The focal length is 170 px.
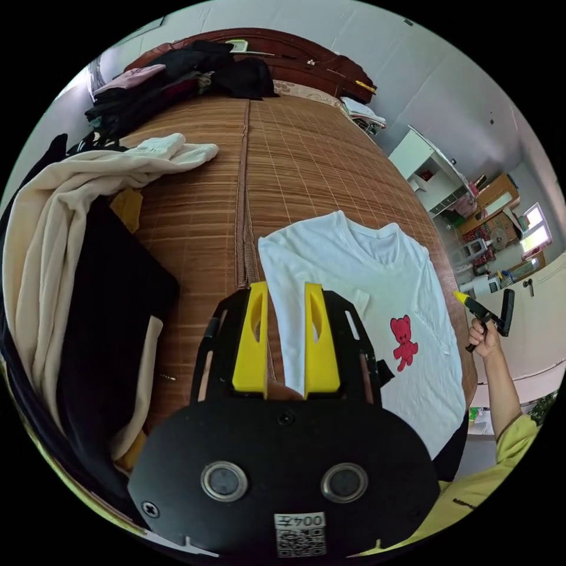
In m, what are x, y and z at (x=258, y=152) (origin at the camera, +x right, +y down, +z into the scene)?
(-0.087, -0.439, 0.431)

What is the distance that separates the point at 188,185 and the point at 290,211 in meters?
0.264

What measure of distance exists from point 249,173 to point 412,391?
73.8 cm

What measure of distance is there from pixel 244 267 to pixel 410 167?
7.818ft

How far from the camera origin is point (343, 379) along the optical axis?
2.48 inches

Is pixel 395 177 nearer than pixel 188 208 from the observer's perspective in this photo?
No

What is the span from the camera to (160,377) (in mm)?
204

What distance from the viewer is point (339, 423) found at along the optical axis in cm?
4.4

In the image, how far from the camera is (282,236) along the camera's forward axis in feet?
1.092

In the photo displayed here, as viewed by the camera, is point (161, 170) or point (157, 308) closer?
point (157, 308)

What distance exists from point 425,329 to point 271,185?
0.613 metres

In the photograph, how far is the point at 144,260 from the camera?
8.17 inches

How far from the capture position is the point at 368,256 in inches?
15.63

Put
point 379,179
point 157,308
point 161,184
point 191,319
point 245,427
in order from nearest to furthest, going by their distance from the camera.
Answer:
point 245,427
point 157,308
point 191,319
point 161,184
point 379,179

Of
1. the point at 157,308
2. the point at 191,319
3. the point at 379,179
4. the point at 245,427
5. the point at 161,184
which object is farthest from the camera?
the point at 379,179

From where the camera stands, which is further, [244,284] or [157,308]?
[244,284]

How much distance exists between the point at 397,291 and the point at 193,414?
49.1 cm

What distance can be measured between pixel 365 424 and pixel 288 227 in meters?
0.352

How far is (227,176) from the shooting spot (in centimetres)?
36.0

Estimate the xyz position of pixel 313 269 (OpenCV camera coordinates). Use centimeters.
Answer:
(5.7, -3.7, 33.2)

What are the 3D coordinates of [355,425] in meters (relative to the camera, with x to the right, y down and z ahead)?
(0.024, 0.047, 0.042)

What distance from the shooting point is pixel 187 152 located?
0.295m

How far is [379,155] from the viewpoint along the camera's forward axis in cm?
76.0
